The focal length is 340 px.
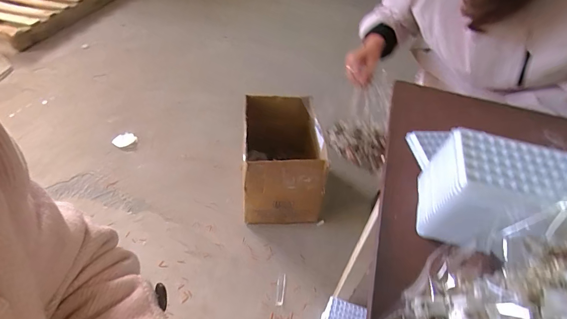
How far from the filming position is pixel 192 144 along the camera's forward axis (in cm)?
150.6

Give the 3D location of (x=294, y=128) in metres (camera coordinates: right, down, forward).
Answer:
(0.047, -0.131, 1.420)

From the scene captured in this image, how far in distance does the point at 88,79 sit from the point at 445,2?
1.832 meters

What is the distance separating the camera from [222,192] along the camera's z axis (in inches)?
51.20

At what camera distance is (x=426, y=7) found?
30.46 inches

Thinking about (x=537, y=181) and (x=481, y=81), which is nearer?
(x=537, y=181)

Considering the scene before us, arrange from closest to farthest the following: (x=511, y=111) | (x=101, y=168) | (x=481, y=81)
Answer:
(x=511, y=111) → (x=481, y=81) → (x=101, y=168)

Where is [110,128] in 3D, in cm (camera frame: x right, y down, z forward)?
(-79.0, -14.3, 154.0)

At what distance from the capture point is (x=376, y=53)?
0.881 meters

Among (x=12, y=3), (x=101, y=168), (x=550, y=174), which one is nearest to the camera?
(x=550, y=174)

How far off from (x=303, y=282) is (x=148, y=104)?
3.847 feet

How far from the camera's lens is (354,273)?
2.796ft

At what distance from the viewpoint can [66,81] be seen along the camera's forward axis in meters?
1.819

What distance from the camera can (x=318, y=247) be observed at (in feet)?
3.932

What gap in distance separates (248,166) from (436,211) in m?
0.724

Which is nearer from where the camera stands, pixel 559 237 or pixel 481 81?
pixel 559 237

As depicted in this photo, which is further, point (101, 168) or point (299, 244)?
point (101, 168)

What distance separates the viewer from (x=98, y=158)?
56.41 inches

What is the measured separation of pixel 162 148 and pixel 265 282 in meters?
0.796

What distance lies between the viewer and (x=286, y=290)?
42.20 inches

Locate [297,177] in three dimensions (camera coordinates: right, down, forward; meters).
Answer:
(0.046, 0.057, 1.087)

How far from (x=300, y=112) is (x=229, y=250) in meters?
0.590

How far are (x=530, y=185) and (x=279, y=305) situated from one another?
85.8 centimetres
